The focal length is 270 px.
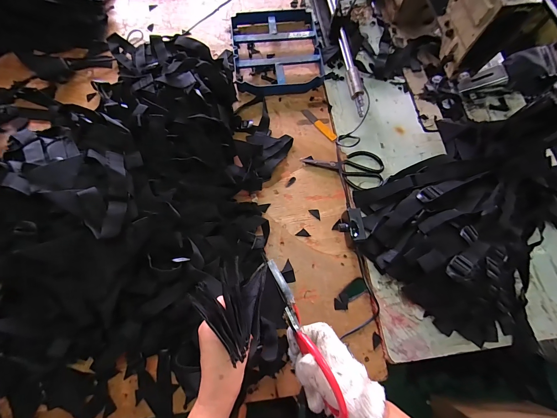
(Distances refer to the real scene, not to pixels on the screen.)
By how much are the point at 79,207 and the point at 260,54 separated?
0.56 m

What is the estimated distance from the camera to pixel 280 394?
490 millimetres

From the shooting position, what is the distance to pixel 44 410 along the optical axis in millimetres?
475

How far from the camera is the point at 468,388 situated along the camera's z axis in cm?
112.0

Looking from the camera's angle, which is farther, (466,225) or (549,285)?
(549,285)

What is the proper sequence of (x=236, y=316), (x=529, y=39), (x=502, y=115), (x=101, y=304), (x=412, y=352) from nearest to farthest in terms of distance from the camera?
(x=236, y=316) → (x=101, y=304) → (x=412, y=352) → (x=502, y=115) → (x=529, y=39)

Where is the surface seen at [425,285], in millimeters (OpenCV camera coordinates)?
(265, 138, 493)

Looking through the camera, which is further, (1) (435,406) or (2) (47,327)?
(1) (435,406)

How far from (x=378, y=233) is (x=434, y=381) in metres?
1.01

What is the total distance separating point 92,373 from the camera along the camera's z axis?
1.597ft

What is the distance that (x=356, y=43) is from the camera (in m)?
0.72

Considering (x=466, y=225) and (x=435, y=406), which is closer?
(x=466, y=225)

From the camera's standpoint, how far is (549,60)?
0.63 m

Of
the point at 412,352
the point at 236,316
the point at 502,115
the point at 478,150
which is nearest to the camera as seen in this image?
the point at 236,316

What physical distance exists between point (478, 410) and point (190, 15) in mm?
1537

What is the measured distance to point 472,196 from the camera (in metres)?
0.49

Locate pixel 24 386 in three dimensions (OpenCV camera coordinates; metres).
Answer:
(-0.439, 0.308, 0.474)

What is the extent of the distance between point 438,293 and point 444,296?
1.1 cm

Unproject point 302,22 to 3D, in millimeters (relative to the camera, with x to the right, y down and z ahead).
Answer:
(68, -516, 758)

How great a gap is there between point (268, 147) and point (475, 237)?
1.460 feet

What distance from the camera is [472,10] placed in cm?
51.6

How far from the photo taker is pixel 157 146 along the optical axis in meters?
0.49

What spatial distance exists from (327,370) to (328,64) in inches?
27.47
